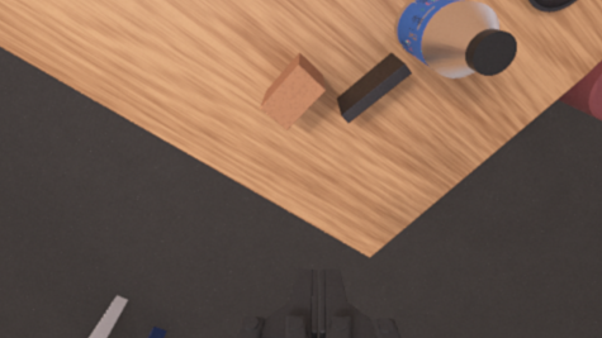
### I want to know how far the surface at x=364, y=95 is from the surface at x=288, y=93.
8.4 cm

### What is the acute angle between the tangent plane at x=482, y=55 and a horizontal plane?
1 deg

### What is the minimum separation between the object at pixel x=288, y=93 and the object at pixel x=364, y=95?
3.3 cm

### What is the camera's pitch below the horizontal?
59 deg

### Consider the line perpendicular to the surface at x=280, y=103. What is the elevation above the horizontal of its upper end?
90 deg

